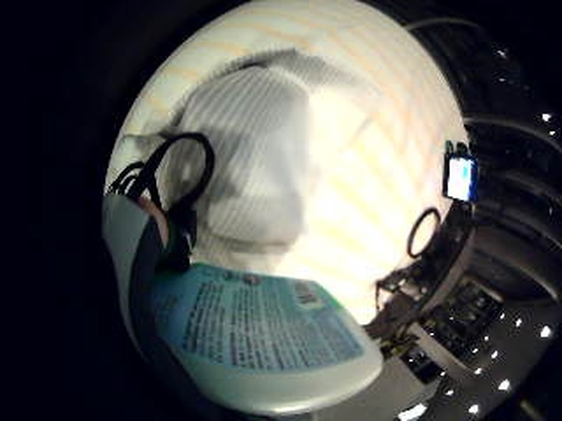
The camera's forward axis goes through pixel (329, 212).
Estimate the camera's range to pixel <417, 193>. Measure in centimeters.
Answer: 29.2
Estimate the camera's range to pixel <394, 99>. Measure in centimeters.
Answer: 20.7
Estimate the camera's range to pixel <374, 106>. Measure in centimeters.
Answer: 19.5
